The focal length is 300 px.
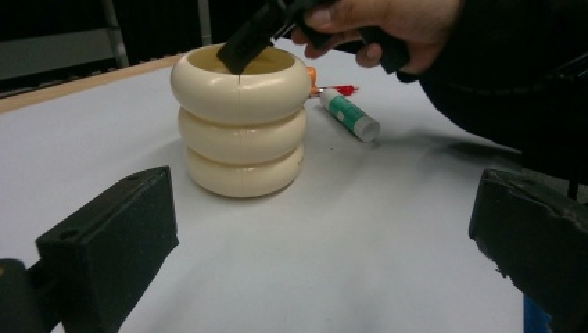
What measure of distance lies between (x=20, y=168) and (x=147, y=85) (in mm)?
202

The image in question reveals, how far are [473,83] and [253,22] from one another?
0.597 feet

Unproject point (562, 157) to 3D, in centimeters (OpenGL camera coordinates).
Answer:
(23.7, 0.8, -26.3)

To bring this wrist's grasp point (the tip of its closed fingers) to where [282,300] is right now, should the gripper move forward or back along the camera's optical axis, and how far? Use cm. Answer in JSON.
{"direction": "forward", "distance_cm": 6.3}

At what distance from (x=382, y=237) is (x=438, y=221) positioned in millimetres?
55

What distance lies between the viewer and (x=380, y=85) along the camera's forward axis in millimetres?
481

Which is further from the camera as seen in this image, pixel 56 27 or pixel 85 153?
pixel 56 27

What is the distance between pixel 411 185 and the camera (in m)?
0.275

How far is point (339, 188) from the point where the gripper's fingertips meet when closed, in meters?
0.155

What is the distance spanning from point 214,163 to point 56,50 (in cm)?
173.1

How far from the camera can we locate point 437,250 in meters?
0.215

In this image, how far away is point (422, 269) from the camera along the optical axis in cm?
20.1

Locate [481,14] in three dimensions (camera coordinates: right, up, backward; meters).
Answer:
(0.132, 0.107, -0.210)

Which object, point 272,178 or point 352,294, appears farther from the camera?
point 272,178

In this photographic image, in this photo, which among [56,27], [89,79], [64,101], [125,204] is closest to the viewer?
[125,204]

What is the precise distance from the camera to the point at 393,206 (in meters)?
0.250

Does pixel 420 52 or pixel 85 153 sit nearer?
pixel 420 52

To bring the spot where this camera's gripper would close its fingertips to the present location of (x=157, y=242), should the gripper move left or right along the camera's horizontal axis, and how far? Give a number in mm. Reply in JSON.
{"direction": "left", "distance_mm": 44}

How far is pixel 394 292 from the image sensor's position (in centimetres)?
18.5

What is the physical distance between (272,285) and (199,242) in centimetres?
6.0

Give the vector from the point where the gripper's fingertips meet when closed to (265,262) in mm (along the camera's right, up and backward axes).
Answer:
(-28, -55, -84)

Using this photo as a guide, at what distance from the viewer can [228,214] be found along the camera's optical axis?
230 millimetres

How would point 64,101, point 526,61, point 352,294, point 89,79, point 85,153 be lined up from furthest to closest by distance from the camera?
point 89,79, point 64,101, point 85,153, point 526,61, point 352,294

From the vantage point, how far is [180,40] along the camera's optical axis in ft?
7.979

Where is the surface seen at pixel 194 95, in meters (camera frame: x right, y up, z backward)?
(-0.064, 0.046, -0.193)

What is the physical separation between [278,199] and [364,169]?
94 mm

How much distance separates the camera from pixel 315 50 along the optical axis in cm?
24.7
